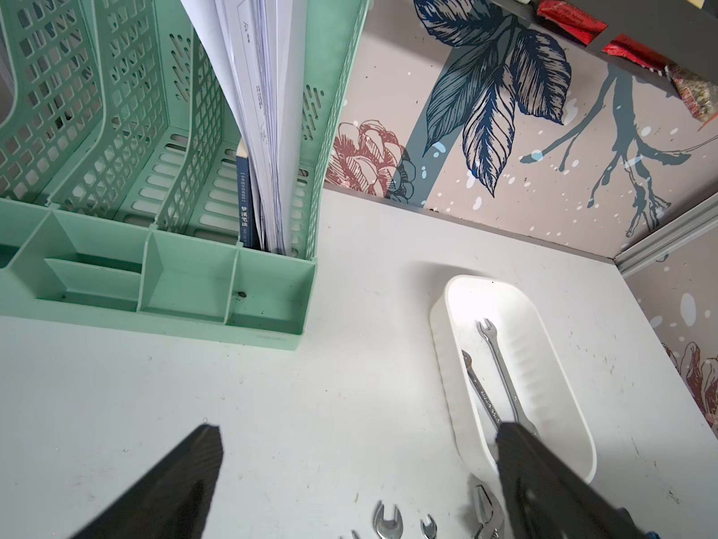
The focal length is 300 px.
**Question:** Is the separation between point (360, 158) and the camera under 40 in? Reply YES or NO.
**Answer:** YES

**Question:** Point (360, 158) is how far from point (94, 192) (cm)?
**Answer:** Approximately 38.9 cm

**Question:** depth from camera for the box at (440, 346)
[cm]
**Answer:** Approximately 41.8 cm

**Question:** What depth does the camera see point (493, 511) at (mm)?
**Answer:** Approximately 344 mm

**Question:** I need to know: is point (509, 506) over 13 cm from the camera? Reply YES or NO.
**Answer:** NO

